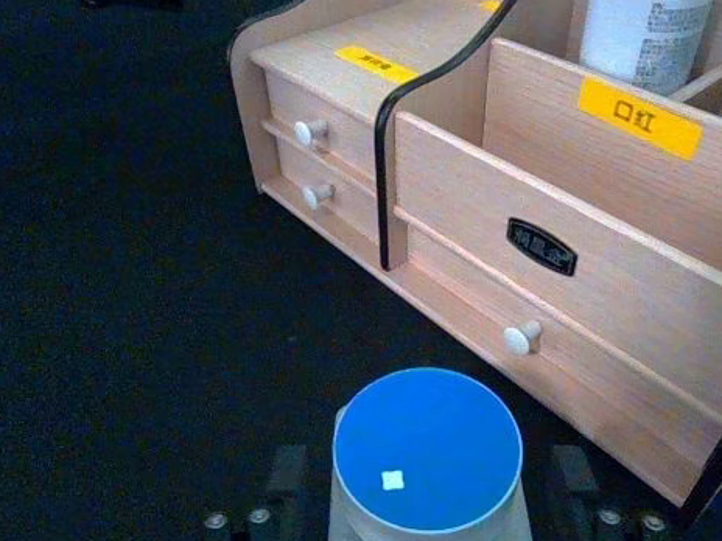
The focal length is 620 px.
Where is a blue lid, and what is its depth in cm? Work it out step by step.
Pixel: (427, 451)
Endpoints: (333, 450), (522, 450)
Apparent size = 522 − 333 = 189 px
True size ≈ 5.3 cm
Depth = focal length × true size / apparent size = 620 × 5.3 / 189 = 17.4 cm
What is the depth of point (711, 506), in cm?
21.5
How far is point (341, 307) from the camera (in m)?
0.291
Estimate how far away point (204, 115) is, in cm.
43.4
